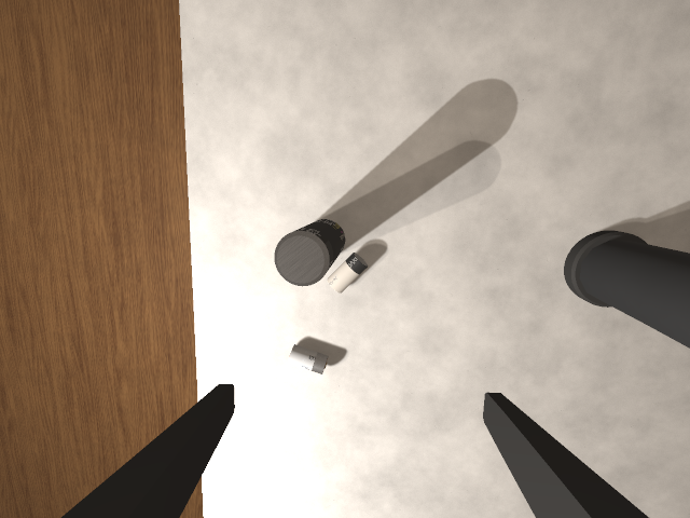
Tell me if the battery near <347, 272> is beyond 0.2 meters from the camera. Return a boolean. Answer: True
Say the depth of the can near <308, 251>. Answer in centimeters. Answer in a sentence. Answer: In camera coordinates, the can near <308, 251> has a depth of 30.9 centimeters.
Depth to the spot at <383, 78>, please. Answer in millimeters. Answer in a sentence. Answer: The camera sees the spot at <383, 78> at a depth of 395 millimeters.
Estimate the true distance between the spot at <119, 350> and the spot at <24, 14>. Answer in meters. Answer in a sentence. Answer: The 3D distance between the spot at <119, 350> and the spot at <24, 14> comes to 1.330 meters.
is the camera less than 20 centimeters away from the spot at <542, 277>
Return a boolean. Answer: False
